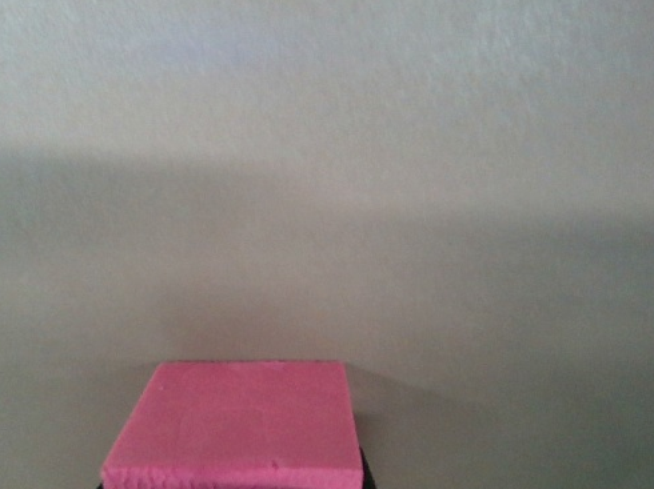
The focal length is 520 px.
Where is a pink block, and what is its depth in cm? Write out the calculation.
Pixel: (234, 468)
Opposite edges: (103, 483), (361, 483)
Size in the image = 361 - 103 = 258 px
Real size ~ 5.8 cm
Distance from the camera = focal length * real size / size in the image = 520 * 5.8 / 258 = 11.7 cm
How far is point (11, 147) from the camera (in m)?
0.15
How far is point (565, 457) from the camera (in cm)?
17.3
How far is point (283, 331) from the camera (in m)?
0.16
